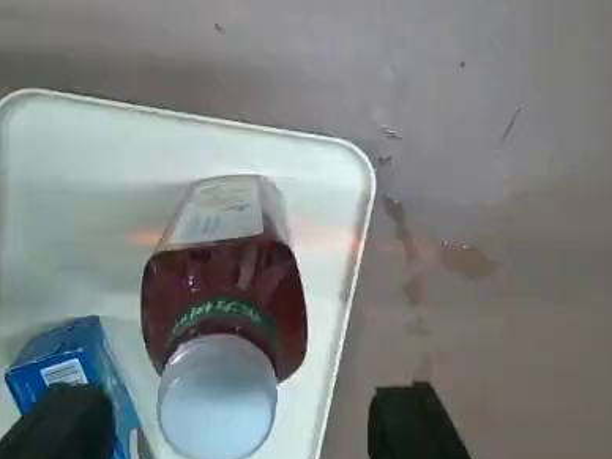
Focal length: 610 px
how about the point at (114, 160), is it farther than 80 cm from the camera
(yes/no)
No.

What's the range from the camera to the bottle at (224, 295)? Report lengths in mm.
238 mm.

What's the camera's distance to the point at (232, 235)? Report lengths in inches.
10.8 in.

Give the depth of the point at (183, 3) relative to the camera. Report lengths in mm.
392 mm.

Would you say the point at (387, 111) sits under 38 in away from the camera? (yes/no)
Yes.

